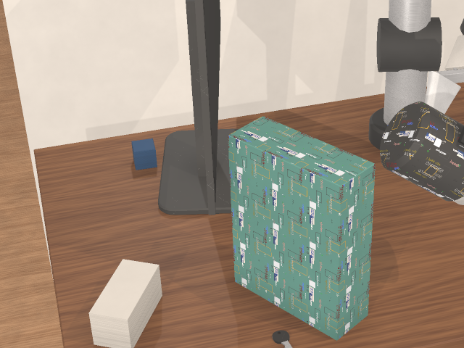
**Which sits in front relative to the camera, the monitor at (180,144) or the block at (125,304)? Tell me briefly.**
That would be the block.

**For the key at (282,338) and the cube at (144,154), whose distance to the camera is larger? Tell me briefly.**
The farther one is the cube.

**Please tell me the depth of point (183,115) as seen from the camera. Tell me briefly.**
It's roughly 1.78 metres from the lens.

**Can you tell how far point (81,266) is from the camera? Tell me briefly.**
The depth is 1.22 metres.

**distance camera point (254,285)
Tell me briefly.**
The depth is 1.16 metres.

**How far does the monitor at (180,144) sit from the key at (282,338)? Tell me briefly.**
Somewhere around 0.45 metres.

**From where this photo was taken, how far away is point (214,39)? Tell me briefly.**
Point (214,39) sits about 1.24 metres away.

**I want to know how far point (280,117) is from the camera. Tell me briefly.**
1.53 metres or so.

